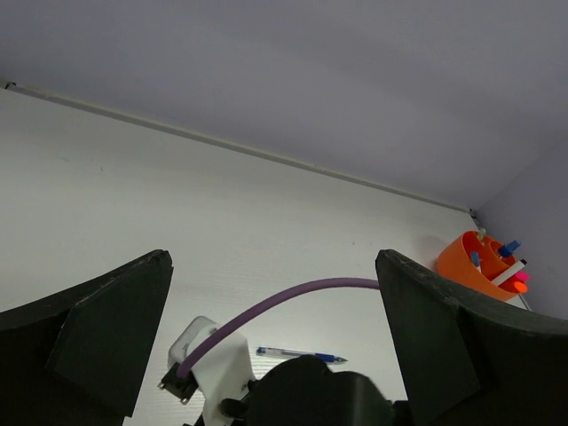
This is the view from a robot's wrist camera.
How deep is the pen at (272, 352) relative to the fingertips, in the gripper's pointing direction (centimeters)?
7.0
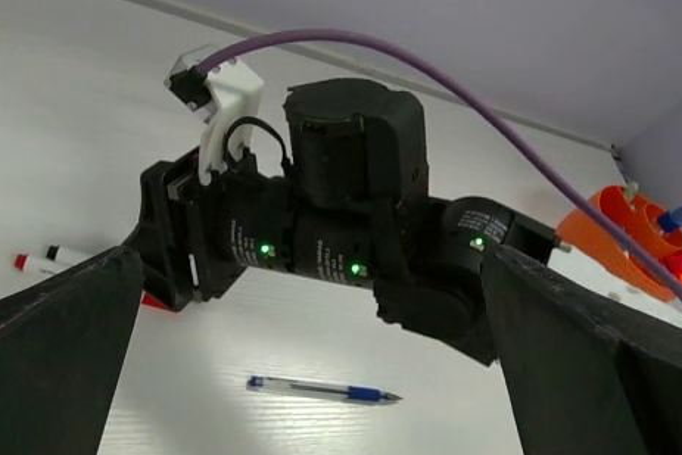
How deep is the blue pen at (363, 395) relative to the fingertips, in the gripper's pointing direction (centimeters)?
8.9
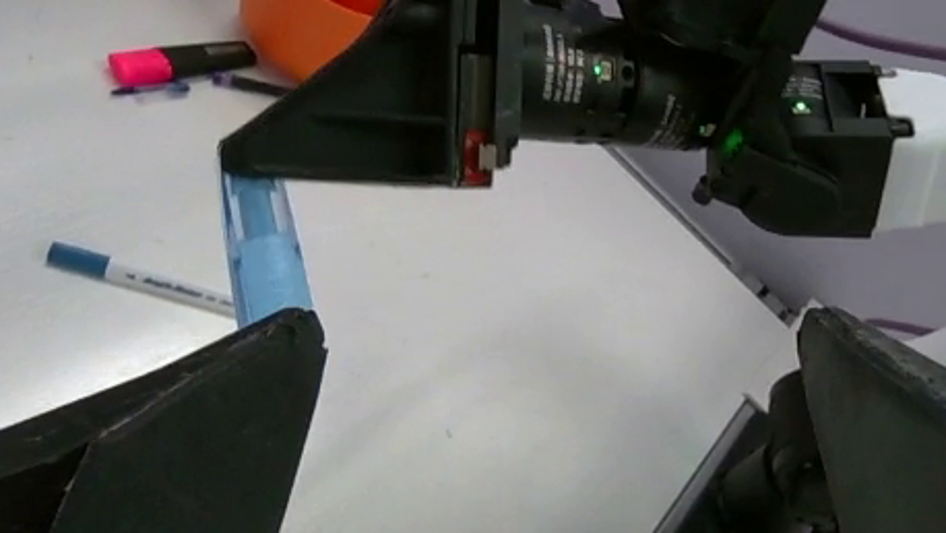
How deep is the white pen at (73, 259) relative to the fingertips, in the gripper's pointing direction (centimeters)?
19.2
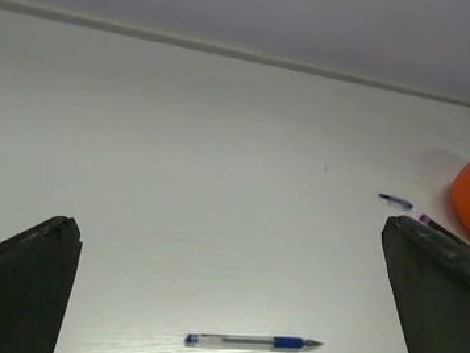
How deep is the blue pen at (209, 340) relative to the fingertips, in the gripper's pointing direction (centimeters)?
8.9
